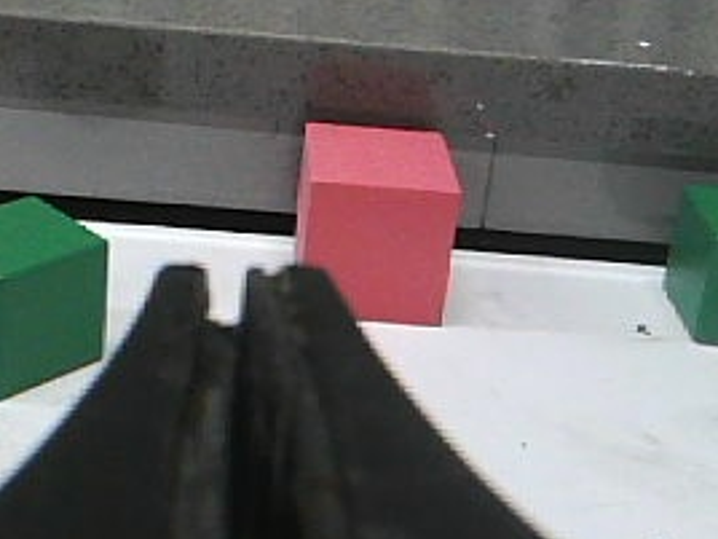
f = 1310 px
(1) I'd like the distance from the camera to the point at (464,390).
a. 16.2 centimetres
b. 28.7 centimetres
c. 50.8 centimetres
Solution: c.
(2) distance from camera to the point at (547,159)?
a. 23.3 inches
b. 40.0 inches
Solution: a.
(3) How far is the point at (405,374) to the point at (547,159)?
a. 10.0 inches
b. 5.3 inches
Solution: b.
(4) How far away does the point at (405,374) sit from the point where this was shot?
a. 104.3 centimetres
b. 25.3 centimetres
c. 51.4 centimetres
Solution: c.
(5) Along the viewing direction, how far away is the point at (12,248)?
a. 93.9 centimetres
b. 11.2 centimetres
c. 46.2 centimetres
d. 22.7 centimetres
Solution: c.
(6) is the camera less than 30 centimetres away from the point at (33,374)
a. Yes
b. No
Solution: b.
